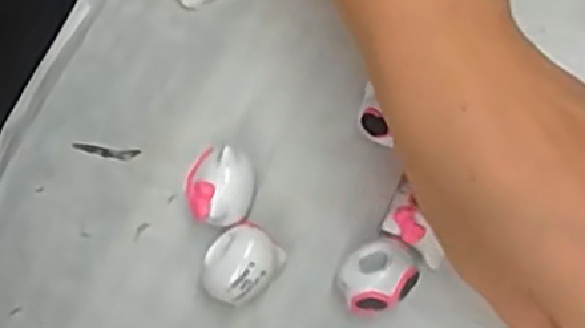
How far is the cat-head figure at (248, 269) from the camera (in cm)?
27.9
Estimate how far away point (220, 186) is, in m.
0.275
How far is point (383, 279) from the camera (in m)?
0.270
